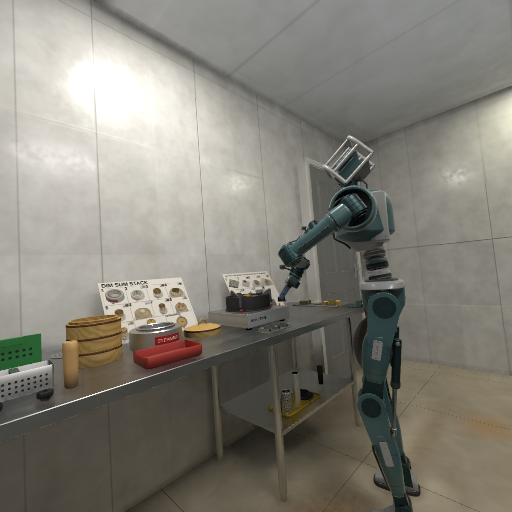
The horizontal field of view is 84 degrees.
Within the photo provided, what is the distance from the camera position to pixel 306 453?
161.9 cm

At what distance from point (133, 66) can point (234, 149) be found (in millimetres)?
764

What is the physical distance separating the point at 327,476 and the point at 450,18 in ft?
8.850

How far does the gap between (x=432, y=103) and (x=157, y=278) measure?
287.5 cm

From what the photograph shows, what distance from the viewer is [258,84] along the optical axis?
2.162 meters

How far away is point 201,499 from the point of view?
4.403 feet

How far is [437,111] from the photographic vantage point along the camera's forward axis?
2.758 m

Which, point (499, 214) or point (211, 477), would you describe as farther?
point (499, 214)

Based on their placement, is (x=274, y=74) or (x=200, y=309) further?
(x=274, y=74)

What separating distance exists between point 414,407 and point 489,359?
1.106 metres

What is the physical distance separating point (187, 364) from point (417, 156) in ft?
10.292

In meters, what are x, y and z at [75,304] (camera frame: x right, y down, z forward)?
(-0.800, 0.215, 1.246)

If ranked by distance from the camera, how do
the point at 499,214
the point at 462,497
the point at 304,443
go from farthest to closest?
the point at 499,214, the point at 304,443, the point at 462,497

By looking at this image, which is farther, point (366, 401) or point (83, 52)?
point (83, 52)

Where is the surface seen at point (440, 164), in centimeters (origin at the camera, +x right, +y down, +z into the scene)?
(183.6, -91.0, 279.6)

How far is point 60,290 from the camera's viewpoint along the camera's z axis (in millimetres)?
1212

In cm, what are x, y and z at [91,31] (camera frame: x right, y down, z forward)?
(-82.4, -112.5, 140.8)

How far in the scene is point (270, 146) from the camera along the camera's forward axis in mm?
2339

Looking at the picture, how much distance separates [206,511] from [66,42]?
226.2 cm

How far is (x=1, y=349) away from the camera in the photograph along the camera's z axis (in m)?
0.765

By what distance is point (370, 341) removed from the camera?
1115mm

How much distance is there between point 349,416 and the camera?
1982 millimetres

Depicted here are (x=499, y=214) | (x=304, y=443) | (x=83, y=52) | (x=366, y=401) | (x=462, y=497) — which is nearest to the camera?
(x=366, y=401)
